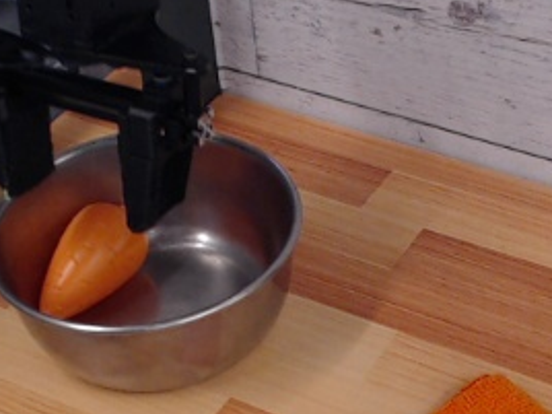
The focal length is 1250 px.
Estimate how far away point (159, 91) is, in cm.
41.8
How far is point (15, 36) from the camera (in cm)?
42.1
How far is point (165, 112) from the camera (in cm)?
41.8
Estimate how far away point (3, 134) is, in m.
0.448
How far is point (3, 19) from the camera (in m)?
0.428
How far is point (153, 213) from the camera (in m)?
0.440
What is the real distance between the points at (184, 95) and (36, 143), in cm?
8.2
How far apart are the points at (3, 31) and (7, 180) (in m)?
0.058
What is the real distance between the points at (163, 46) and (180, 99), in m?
0.018
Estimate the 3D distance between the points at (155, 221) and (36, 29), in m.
0.075
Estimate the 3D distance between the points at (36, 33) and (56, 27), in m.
0.010
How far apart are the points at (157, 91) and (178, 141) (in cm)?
1.8
